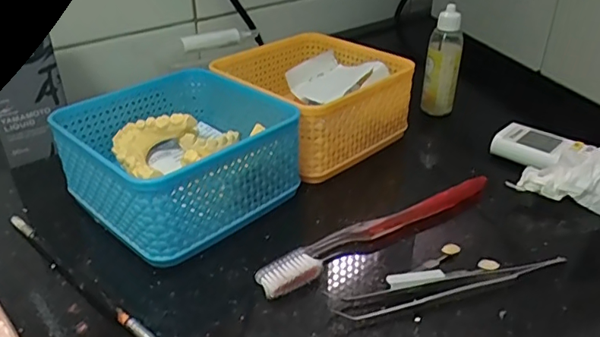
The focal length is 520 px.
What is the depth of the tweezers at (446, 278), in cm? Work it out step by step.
Opposite edges: (340, 315), (559, 256)
Real size across the view ≈ 12.8 cm
Apparent size = √((559 − 340)² + (315 − 256)²) = 227 px
Distance = focal length × real size ÷ apparent size = 520 × 12.8 ÷ 227 = 29.3 cm
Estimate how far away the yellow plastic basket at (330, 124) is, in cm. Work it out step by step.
Opposite edges: (208, 66), (414, 65)
Real size across the view ≈ 17.6 cm
Apparent size = √((414 − 208)² + (66 − 65)²) = 206 px
Distance = focal length × real size ÷ apparent size = 520 × 17.6 ÷ 206 = 44.4 cm
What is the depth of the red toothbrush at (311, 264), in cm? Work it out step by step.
Opposite edges: (261, 286), (483, 175)
Real size across the view ≈ 16.1 cm
Apparent size = √((483 − 261)² + (286 − 175)²) = 248 px
Distance = focal length × real size ÷ apparent size = 520 × 16.1 ÷ 248 = 33.8 cm
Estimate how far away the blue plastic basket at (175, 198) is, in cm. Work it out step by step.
Opposite edges: (67, 191), (299, 119)
Real size across the view ≈ 17.1 cm
Apparent size = √((299 − 67)² + (191 − 119)²) = 243 px
Distance = focal length × real size ÷ apparent size = 520 × 17.1 ÷ 243 = 36.6 cm
